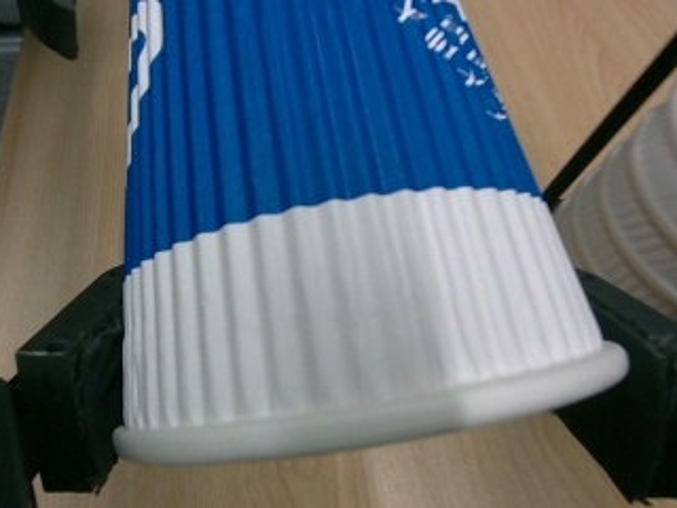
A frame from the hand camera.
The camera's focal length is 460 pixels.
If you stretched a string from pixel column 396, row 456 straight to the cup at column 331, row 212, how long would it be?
145 millimeters
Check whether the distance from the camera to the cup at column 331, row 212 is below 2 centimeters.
no
